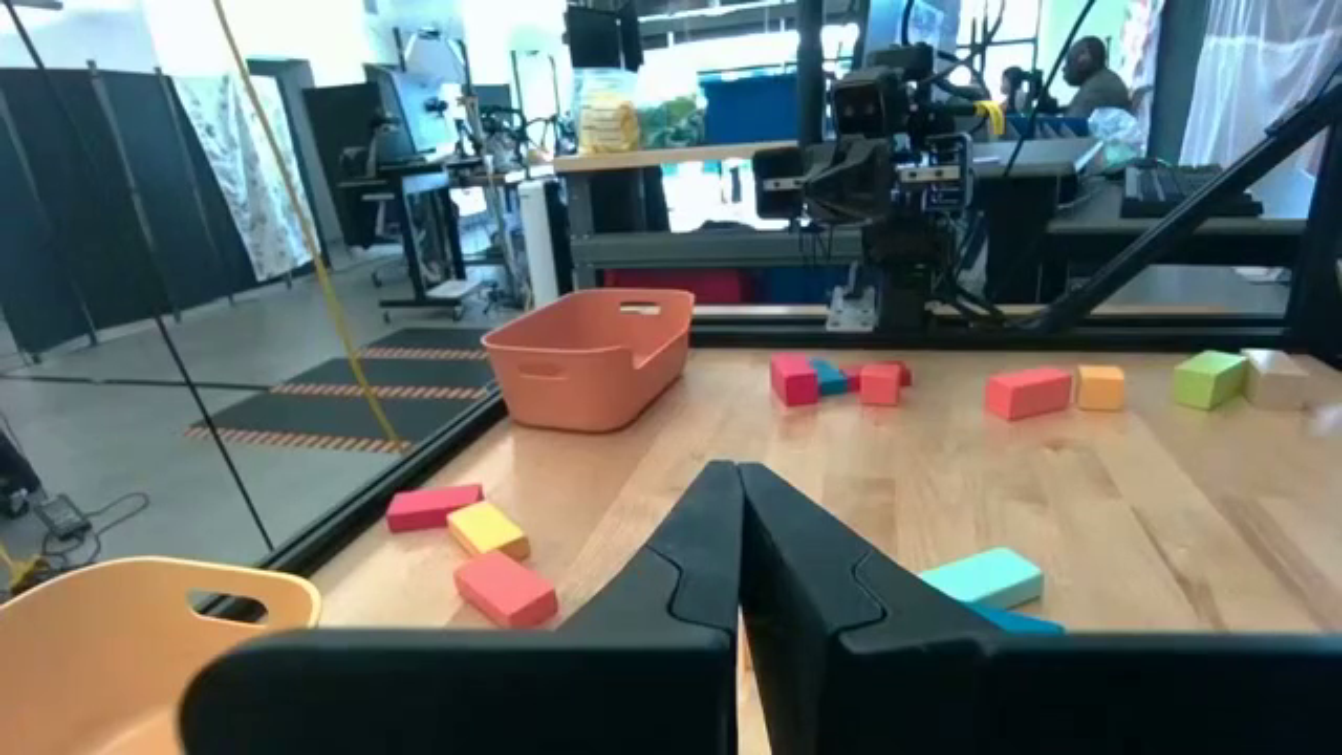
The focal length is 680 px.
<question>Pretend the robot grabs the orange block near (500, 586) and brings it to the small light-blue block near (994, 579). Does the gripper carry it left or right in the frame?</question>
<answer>right</answer>
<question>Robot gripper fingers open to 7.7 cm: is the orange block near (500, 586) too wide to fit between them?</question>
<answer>Nope</answer>
